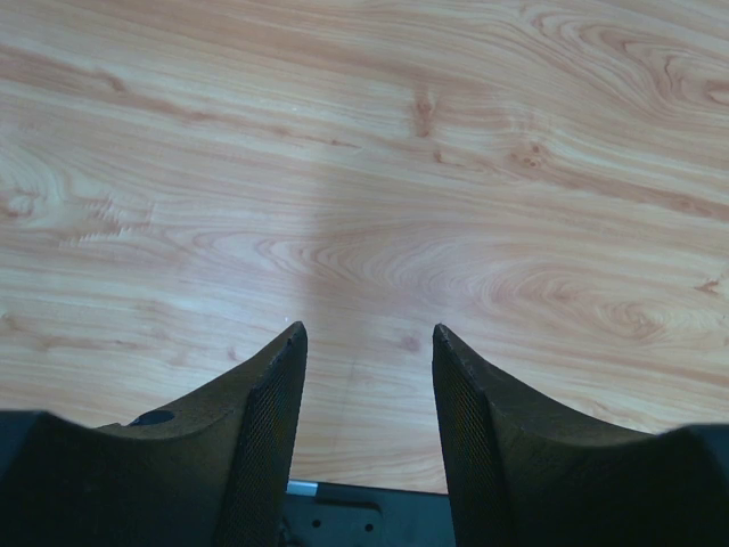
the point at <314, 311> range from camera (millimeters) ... 325
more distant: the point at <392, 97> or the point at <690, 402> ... point at <690, 402>
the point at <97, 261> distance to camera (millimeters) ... 300
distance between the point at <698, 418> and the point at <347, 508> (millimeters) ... 311
